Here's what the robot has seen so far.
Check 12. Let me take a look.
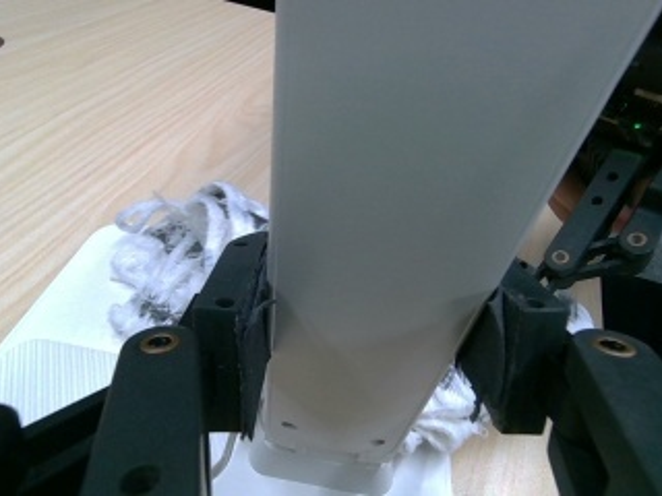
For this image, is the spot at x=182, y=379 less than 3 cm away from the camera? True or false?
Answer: false
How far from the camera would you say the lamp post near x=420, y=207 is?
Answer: I'd say 6.9 cm.
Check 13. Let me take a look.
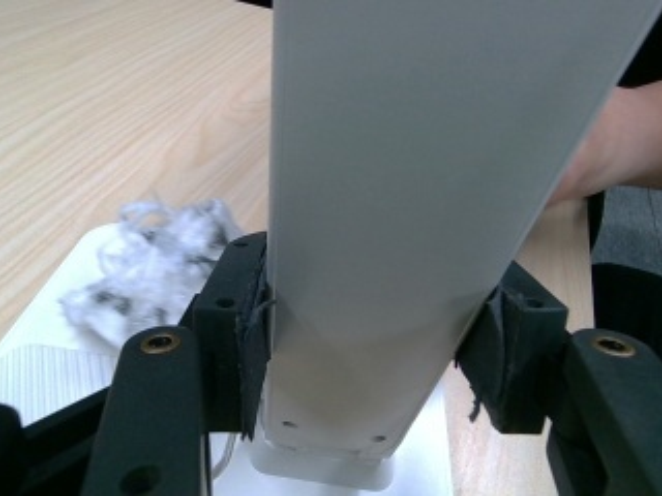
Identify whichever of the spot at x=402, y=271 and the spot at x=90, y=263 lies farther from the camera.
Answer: That would be the spot at x=90, y=263.
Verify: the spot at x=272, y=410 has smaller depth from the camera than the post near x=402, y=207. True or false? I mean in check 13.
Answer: false
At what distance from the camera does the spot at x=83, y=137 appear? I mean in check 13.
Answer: Maybe 29.4 cm.
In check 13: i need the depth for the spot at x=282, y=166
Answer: Roughly 6.6 cm.
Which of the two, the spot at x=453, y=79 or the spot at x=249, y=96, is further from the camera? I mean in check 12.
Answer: That's the spot at x=249, y=96.
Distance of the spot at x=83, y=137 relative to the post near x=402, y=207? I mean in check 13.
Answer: I get 29.3 cm.
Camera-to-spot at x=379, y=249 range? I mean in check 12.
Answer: That's 7.6 cm.
